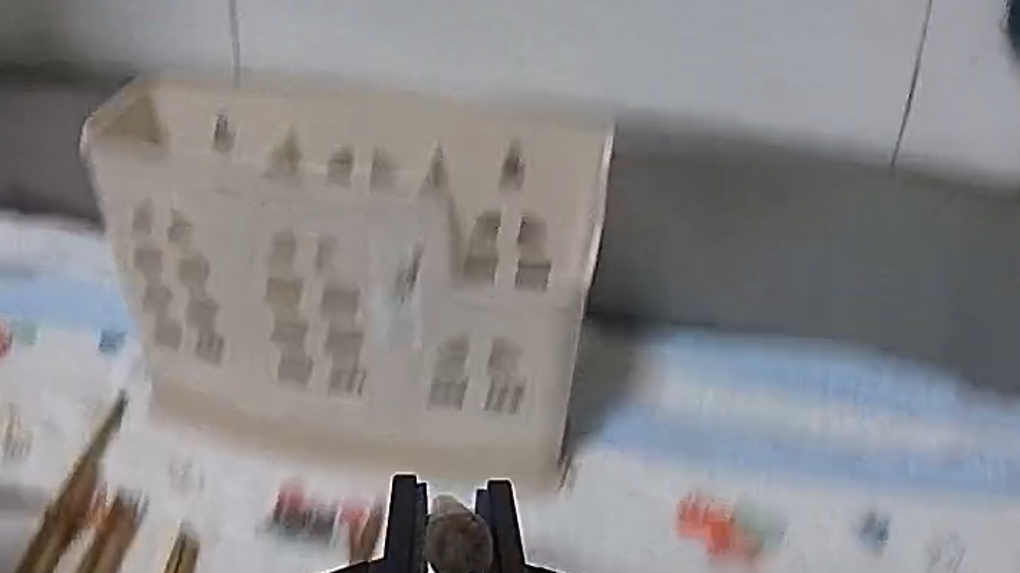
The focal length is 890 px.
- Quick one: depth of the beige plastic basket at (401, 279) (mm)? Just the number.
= 309
